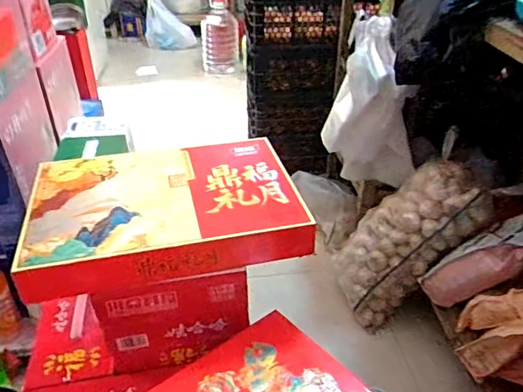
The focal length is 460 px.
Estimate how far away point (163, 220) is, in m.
0.65
